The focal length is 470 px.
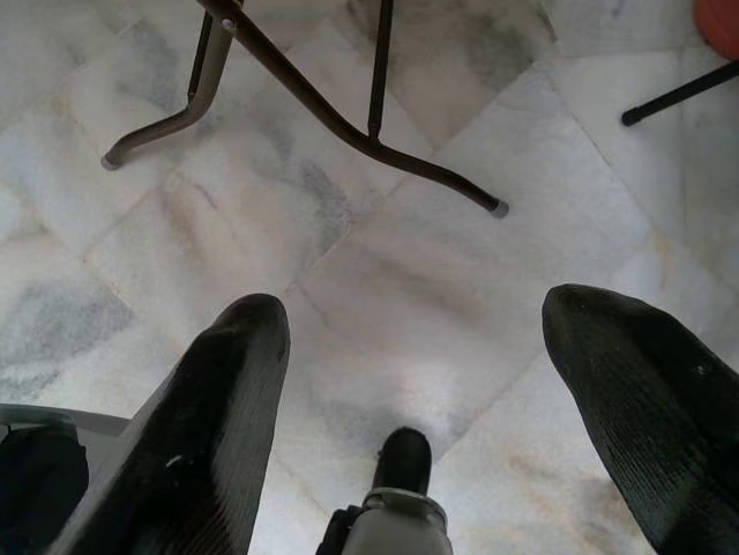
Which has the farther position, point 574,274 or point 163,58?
point 163,58

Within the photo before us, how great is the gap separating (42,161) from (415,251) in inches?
24.78

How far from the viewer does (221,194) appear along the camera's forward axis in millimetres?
727

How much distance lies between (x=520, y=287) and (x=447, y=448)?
248 mm

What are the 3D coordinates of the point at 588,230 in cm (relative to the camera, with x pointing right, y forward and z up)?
(32.6, 69.4, 6.6)

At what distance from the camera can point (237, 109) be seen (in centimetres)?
76.1

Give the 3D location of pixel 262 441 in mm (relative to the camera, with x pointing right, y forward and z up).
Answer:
(-18, 76, -27)

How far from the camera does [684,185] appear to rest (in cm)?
71.1

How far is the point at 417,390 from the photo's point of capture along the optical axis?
649mm

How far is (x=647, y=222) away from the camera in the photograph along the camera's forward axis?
0.696 metres

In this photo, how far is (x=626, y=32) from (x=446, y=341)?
0.616m

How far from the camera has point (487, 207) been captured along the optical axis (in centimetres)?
67.4

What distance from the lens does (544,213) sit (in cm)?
70.1

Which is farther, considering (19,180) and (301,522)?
(19,180)

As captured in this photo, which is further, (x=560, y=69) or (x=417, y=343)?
(x=560, y=69)

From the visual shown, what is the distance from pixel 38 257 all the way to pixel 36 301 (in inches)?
2.74

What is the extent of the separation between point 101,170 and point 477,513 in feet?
2.518

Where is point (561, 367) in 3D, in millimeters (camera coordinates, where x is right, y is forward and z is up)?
(41, 98, -19)

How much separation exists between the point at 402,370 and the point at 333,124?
0.342 metres

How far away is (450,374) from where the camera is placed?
2.140ft

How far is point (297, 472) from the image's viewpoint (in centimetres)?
63.2
